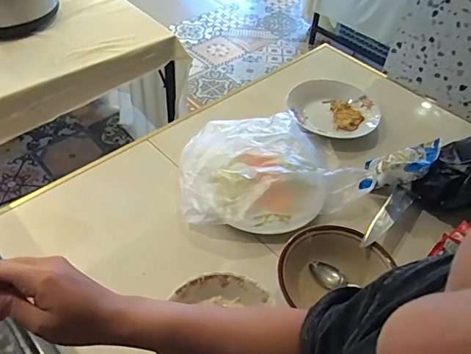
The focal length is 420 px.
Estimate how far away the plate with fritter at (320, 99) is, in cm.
93.6
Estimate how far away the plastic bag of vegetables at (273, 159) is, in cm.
78.6
